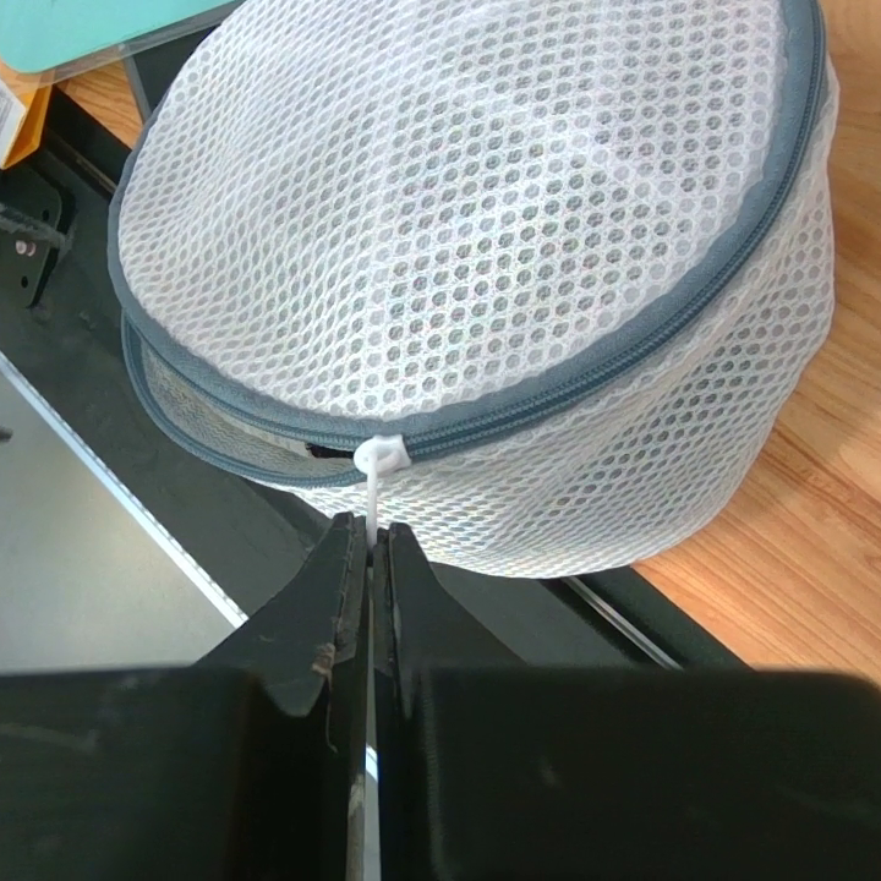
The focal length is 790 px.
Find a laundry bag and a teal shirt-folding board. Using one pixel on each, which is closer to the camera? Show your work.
Laundry bag: pixel (471, 230), depth ≈ 15.1 cm
Teal shirt-folding board: pixel (75, 34), depth ≈ 35.6 cm
Comparison: 15.1 < 35.6
Answer: laundry bag
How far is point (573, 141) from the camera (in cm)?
14.7
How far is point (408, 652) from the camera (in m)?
0.081
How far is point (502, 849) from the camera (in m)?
0.030
